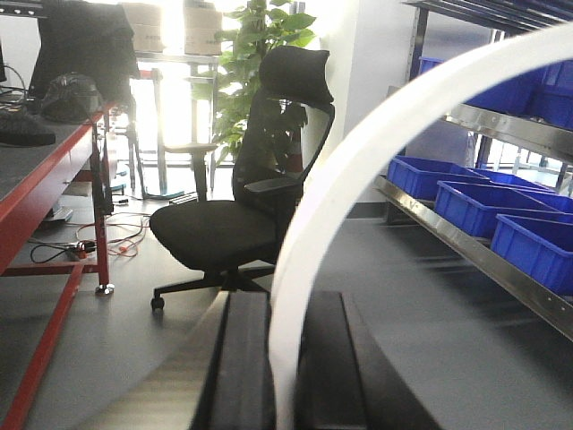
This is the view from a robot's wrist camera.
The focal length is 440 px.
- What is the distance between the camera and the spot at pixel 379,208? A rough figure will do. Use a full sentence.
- The spot at pixel 379,208 has a depth from the camera of 2.9 m.
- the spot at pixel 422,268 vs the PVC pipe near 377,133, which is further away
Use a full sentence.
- Between the spot at pixel 422,268 and the PVC pipe near 377,133, the one lying at greater depth is the spot at pixel 422,268.
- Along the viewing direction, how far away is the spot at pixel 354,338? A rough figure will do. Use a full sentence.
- The photo places the spot at pixel 354,338 at a depth of 0.1 m.
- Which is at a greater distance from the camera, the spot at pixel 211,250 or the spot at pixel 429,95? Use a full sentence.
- Checking the spot at pixel 211,250 against the spot at pixel 429,95, the farther from the camera turns out to be the spot at pixel 211,250.
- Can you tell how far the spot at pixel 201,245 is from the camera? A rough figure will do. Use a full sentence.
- The spot at pixel 201,245 has a depth from the camera of 1.6 m.
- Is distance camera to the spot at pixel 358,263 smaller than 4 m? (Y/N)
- Y.
